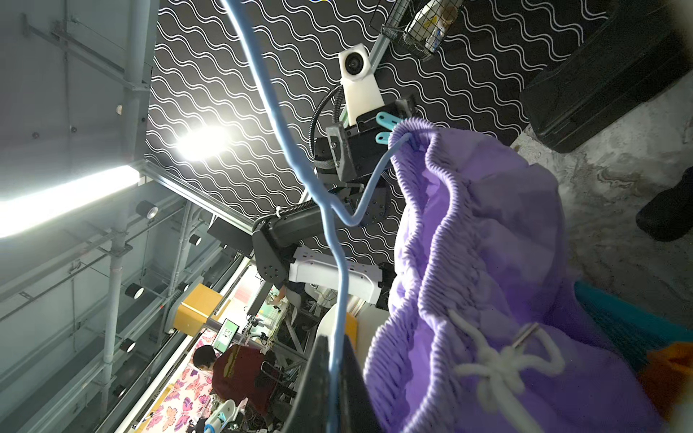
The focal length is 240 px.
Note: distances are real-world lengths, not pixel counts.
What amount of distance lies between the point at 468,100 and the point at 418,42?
23.4cm

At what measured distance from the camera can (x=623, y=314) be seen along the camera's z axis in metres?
0.192

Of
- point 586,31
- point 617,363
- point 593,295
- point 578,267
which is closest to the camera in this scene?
point 617,363

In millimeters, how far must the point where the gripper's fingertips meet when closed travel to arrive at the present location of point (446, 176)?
142

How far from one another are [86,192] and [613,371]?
92.0 cm

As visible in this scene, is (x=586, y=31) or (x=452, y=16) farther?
(x=586, y=31)

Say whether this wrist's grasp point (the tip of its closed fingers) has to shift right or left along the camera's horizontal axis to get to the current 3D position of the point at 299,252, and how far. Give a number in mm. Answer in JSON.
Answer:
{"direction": "left", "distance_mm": 78}

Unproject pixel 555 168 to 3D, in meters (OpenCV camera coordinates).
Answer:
(0.407, -0.075, 0.448)

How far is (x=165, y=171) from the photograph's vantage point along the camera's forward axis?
821 mm

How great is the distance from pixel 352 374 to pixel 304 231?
398mm

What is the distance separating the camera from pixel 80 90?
7.224ft

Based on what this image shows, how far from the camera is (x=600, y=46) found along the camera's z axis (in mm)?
401

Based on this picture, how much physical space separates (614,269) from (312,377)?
0.415 m

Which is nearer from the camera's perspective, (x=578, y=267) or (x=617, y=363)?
(x=617, y=363)

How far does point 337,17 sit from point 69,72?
282.1cm

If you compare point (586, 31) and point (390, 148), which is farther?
point (586, 31)

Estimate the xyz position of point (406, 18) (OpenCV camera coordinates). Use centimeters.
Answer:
(16.3, -41.8, 56.0)

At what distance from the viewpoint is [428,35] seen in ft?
1.568

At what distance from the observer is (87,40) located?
2.046 metres

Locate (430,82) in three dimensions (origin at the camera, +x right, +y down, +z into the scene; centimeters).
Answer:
(24.5, -31.4, 62.8)

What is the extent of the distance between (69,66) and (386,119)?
10.171 feet

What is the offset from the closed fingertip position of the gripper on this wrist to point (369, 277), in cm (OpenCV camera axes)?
(7.0, 7.8, 41.4)

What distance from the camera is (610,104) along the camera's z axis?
0.374m

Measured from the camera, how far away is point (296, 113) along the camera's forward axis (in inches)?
27.19

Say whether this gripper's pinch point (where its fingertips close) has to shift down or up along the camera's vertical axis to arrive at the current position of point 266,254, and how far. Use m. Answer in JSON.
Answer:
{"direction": "down", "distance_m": 0.027}

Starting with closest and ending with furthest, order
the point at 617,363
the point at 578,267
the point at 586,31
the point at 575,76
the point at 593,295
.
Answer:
the point at 617,363
the point at 593,295
the point at 578,267
the point at 575,76
the point at 586,31

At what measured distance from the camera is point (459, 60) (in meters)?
0.601
